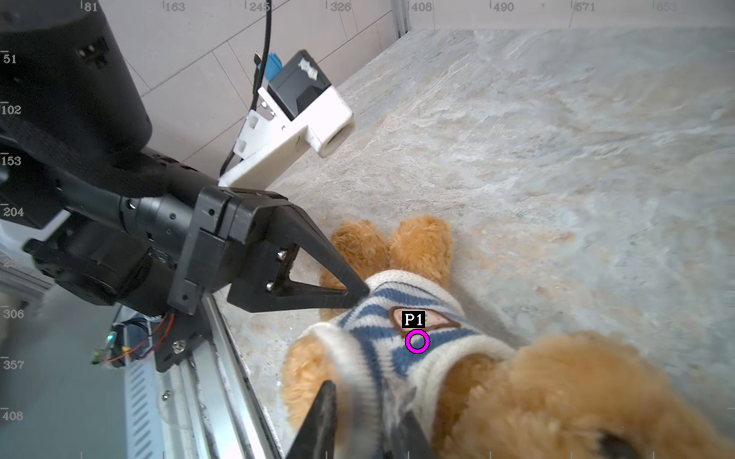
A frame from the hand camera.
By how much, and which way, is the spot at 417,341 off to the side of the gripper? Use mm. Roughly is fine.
right 28 mm
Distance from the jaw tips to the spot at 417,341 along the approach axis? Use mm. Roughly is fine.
19 mm
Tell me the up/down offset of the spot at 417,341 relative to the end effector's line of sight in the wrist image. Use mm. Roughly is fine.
up 4 mm
